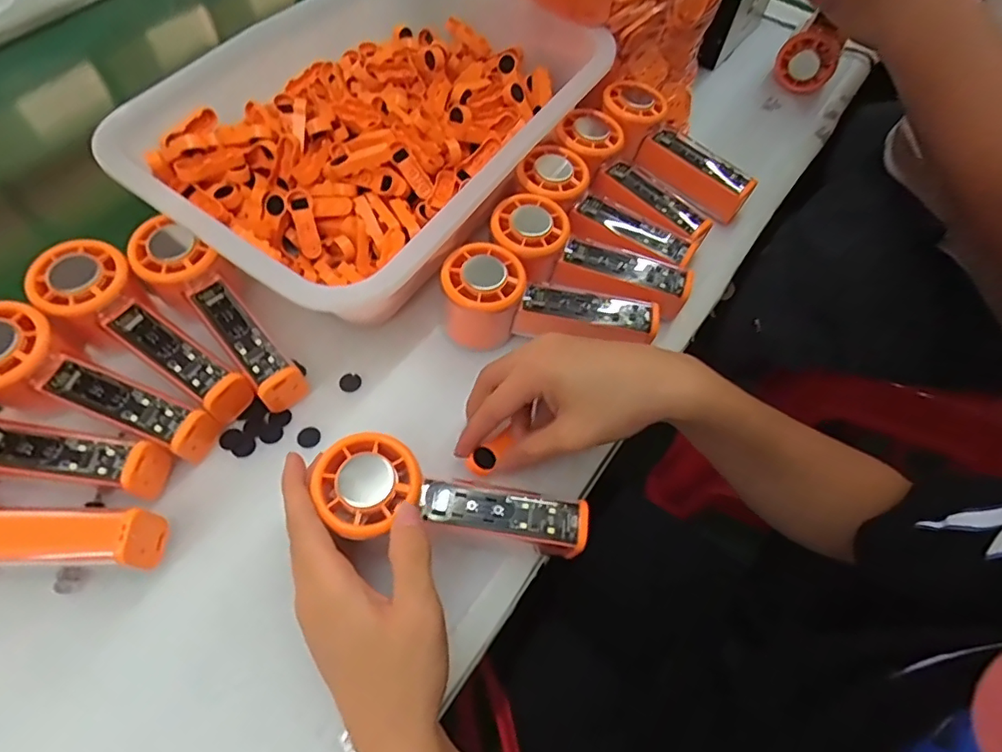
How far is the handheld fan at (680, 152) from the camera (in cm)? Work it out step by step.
Opposite edges: (603, 90), (736, 213)
Actual size ≈ 15.9 cm
Apparent size = √((736 - 603)² + (213 - 90)²) = 181 px
Focal length ≈ 540 px
Depth = focal length · actual size / apparent size = 540 · 15.9 / 181 = 47.4 cm
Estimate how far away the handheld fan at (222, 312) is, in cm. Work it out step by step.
Opposite edges: (140, 225), (305, 395)
Actual size ≈ 16.1 cm
Apparent size = √((305 - 140)² + (395 - 225)²) = 237 px
Depth = focal length · actual size / apparent size = 540 · 16.1 / 237 = 36.7 cm
